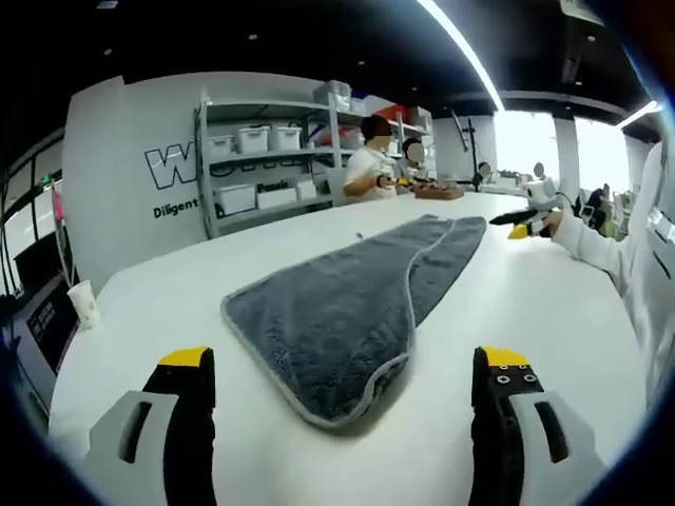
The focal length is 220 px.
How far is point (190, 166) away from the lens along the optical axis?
6.229 ft

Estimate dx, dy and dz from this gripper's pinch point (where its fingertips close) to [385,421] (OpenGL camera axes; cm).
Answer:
(3.4, -7.2, -0.3)

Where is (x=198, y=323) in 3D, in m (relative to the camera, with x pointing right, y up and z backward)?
(-0.202, -0.099, -0.258)

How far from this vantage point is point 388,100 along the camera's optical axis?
407.1cm

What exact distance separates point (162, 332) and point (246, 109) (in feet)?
7.765

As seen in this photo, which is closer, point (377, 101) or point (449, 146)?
point (377, 101)

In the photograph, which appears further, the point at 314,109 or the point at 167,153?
the point at 314,109

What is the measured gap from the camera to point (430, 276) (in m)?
0.319

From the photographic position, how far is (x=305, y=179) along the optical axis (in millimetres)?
2882

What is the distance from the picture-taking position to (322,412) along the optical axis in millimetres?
129

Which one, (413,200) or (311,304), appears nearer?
(311,304)

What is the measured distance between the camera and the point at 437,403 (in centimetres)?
13.2

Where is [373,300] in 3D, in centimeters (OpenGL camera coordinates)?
(4.0, -6.0, -27.2)

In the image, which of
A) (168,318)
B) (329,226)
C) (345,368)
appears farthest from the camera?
(329,226)

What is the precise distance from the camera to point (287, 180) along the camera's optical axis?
2815mm

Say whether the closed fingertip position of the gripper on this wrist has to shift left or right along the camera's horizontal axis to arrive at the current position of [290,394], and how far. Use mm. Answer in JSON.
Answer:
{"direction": "left", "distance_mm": 37}

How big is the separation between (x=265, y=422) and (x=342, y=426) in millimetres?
60

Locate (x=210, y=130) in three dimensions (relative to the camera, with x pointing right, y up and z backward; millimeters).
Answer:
(-1469, 1371, -1910)

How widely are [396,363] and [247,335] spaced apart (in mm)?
161

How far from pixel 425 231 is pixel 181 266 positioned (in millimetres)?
675

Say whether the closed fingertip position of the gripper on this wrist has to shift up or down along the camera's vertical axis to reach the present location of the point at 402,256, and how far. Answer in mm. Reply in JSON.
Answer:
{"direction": "up", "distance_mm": 43}

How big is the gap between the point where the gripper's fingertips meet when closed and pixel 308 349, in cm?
8.5

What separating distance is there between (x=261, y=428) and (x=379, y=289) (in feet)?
0.738

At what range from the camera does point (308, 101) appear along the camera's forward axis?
108.21 inches

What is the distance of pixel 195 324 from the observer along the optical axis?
25.6cm

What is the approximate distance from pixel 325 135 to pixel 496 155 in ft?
16.239

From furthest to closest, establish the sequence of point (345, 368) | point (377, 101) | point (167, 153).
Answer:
1. point (377, 101)
2. point (167, 153)
3. point (345, 368)
